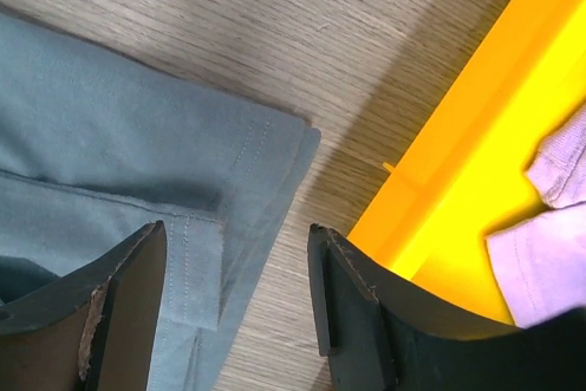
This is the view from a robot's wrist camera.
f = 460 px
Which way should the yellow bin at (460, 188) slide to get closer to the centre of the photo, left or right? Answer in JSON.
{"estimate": "left"}
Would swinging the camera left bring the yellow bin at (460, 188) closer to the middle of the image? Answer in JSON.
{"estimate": "no"}
